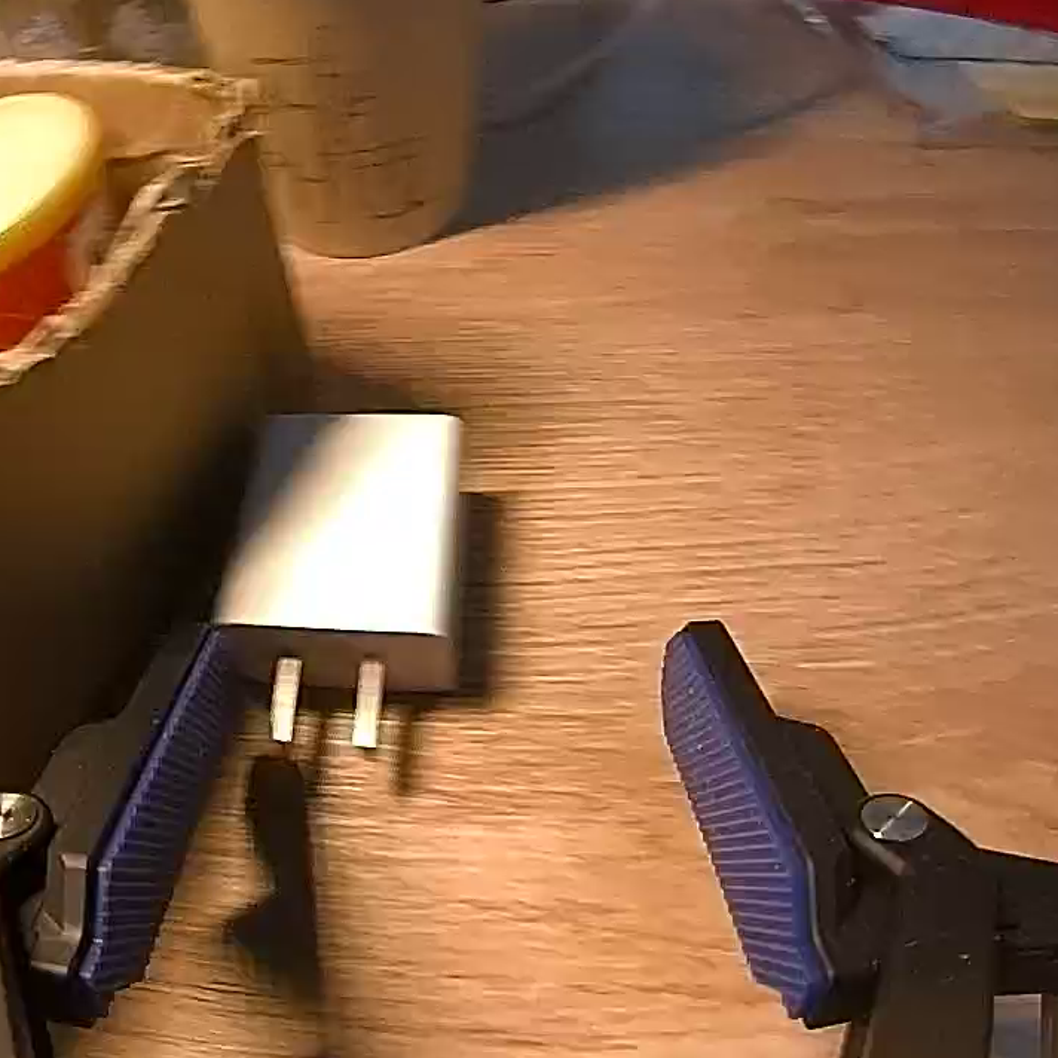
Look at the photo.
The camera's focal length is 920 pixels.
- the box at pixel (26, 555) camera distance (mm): 108
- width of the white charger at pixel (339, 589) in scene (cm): 3.5
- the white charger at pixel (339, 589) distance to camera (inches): 5.2
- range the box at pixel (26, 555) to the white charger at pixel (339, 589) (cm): 4.6
